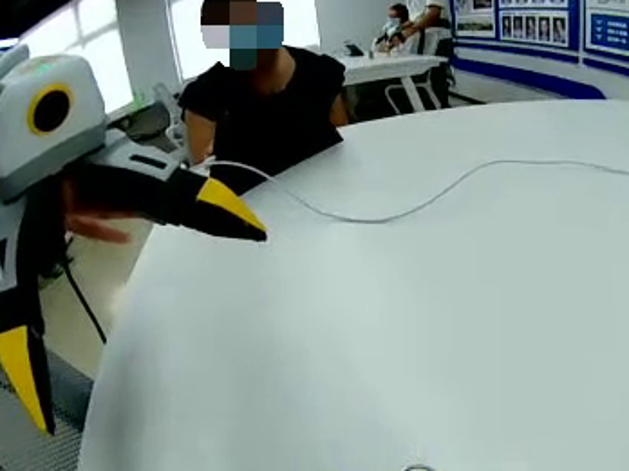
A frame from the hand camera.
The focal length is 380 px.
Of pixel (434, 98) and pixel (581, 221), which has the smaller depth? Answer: Pixel (581, 221)
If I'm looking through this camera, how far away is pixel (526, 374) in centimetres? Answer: About 17.6 cm
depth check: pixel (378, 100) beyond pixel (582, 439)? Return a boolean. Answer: True
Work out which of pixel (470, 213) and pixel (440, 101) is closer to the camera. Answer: Pixel (470, 213)
